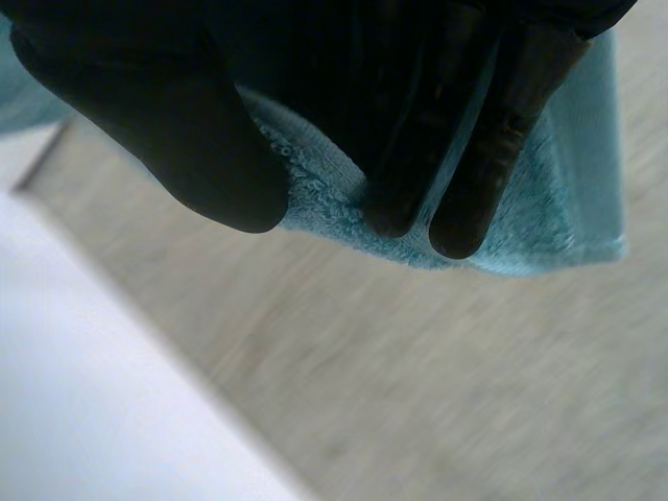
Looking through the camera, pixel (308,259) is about 61.4 centimeters away.
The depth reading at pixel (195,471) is 45.7 centimeters.
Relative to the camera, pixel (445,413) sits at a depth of 52.3 centimeters.
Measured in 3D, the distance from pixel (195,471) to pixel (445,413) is 30.7 centimeters.
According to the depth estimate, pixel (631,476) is 45.7 centimeters from the camera.
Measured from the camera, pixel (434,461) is 51.8 centimeters away.
